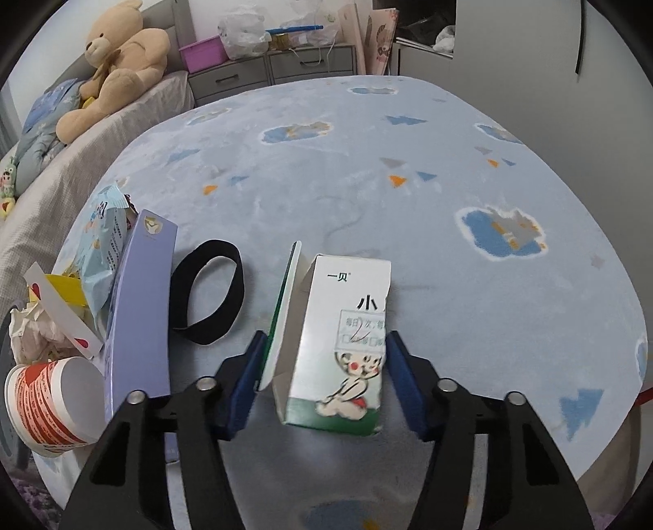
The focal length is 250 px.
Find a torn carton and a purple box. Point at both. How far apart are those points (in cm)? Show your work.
Torn carton: pixel (325, 356), depth: about 9.9 cm
Purple box: pixel (137, 328), depth: about 9.3 cm
Difference in the image plane: about 9.1 cm
Depth difference = 9.9 - 9.3 = 0.6 cm
Straight-line distance = sqrt(difference in the image plane^2 + depth difference^2) = sqrt(9.1^2 + 0.6^2) = 9.1 cm
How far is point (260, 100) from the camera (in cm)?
35.6
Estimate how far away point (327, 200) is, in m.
0.184
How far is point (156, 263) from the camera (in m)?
0.122
